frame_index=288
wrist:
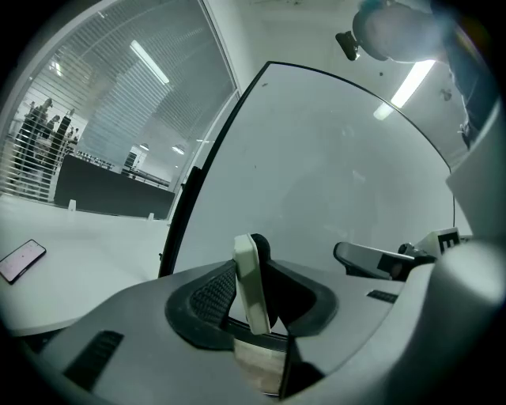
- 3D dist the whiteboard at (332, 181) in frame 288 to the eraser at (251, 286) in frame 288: 24 cm
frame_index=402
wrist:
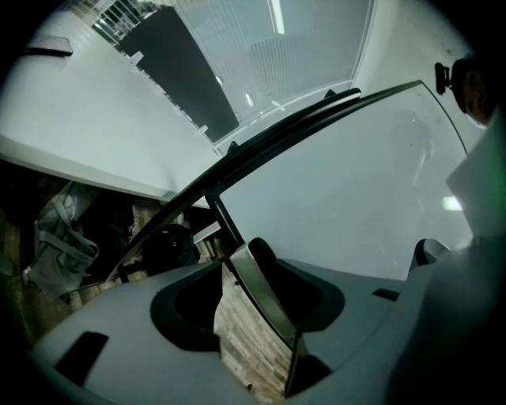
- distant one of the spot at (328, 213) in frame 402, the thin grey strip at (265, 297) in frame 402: the spot at (328, 213) in frame 402
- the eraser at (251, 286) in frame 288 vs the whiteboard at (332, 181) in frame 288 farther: the whiteboard
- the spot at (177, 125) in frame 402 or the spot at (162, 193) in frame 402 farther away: the spot at (177, 125) in frame 402
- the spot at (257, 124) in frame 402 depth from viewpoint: 80 cm
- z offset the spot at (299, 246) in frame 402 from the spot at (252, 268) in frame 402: 5 cm
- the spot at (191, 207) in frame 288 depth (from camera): 25 cm
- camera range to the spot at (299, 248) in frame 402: 14 cm
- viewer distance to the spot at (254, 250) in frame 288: 10 cm
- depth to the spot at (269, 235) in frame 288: 22 cm
